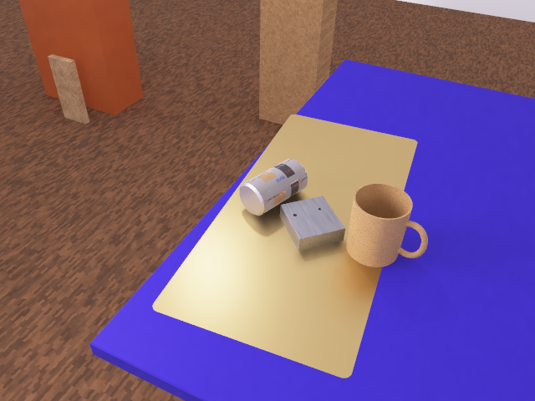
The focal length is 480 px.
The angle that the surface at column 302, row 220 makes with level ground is 0°.
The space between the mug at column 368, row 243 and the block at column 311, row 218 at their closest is 0.2 inches.
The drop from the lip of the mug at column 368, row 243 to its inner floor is 4.0 inches.
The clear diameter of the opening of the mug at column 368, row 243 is 3.4 inches.
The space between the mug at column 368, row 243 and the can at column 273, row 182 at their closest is 5.1 inches.
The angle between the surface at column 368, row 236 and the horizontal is 89°.
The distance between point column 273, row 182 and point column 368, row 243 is 8.1 inches.
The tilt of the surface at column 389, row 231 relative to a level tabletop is 89°.
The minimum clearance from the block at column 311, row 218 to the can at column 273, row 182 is 0.3 inches.
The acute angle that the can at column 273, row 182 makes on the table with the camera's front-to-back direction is 45°.
